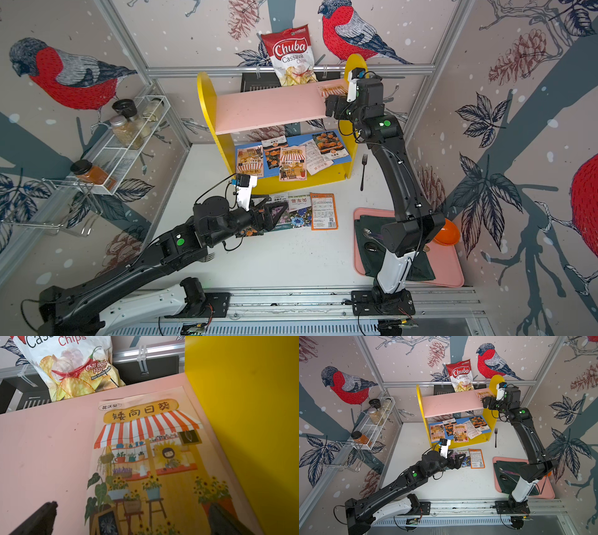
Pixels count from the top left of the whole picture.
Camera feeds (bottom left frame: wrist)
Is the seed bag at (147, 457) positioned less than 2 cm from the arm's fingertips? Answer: no
